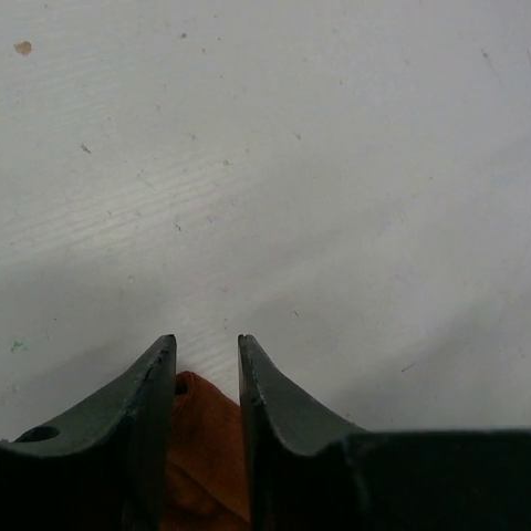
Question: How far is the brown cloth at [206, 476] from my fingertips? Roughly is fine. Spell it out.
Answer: eight centimetres

